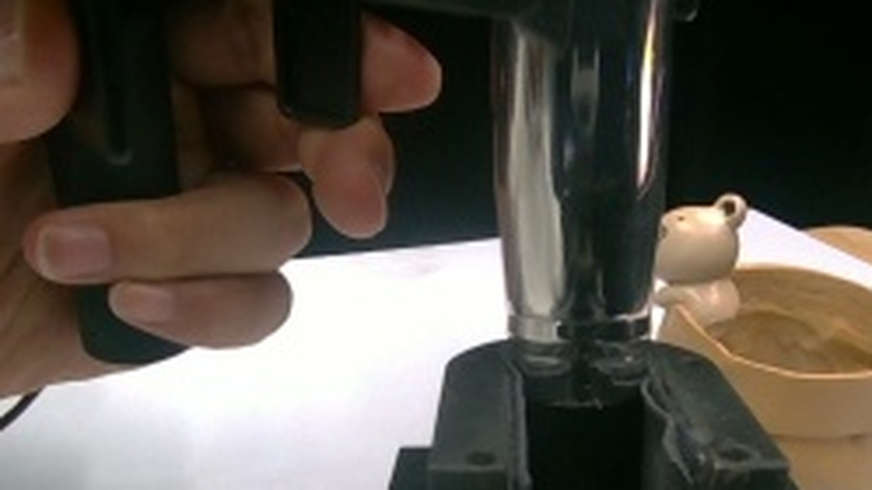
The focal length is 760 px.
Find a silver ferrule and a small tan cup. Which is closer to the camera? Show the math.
Silver ferrule: pixel (579, 50), depth ≈ 7.4 cm
Small tan cup: pixel (824, 351), depth ≈ 24.5 cm
Depths: 7.4 < 24.5
Closer to the camera: silver ferrule
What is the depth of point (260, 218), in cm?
16.8
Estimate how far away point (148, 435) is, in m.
0.297
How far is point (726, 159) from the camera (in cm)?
123.5
